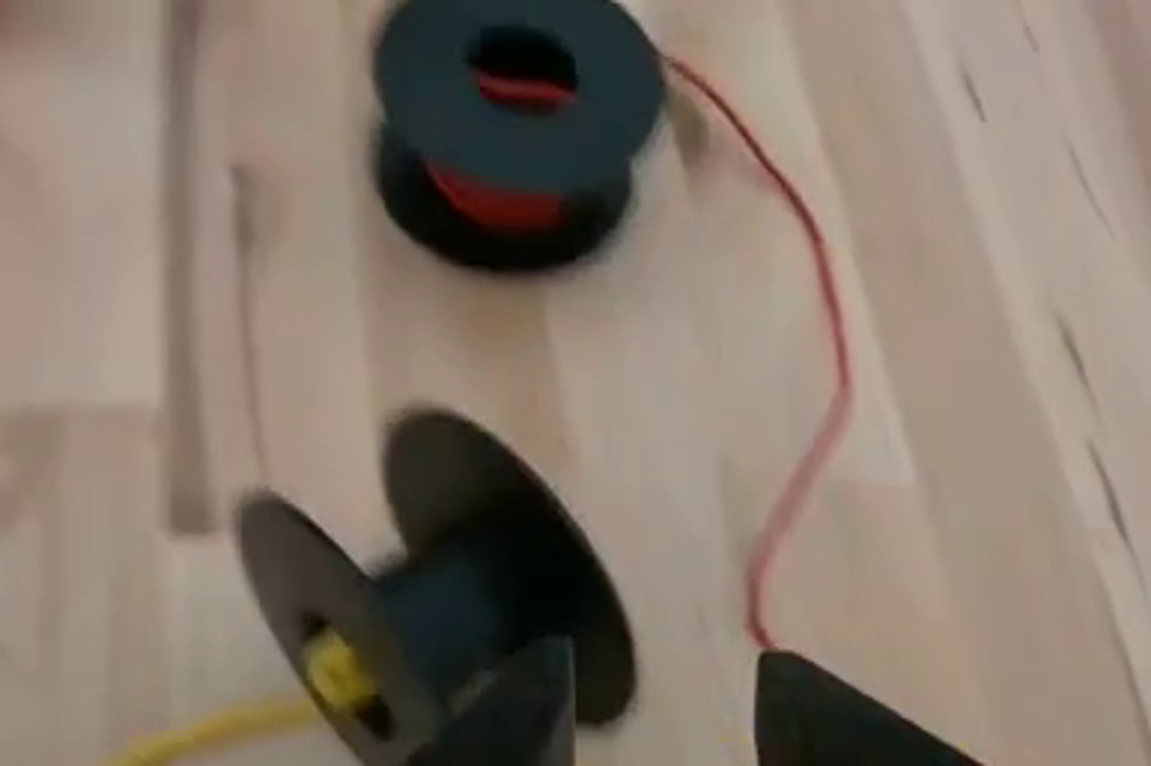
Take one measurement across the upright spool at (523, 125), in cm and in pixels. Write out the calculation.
Actual size: about 6.1 cm
Edge pixels: (380, 125), (654, 125)
Apparent size = 654 - 380 = 274 px
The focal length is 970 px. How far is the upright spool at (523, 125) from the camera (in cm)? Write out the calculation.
Depth = focal length * actual size / apparent size = 970 * 6.1 / 274 = 21.6 cm
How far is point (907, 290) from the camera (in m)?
0.259
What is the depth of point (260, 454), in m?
0.207
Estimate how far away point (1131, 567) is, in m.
0.241
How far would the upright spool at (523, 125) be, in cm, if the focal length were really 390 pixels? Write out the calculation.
Depth = focal length * actual size / apparent size = 390 * 6.1 / 274 = 8.7 cm
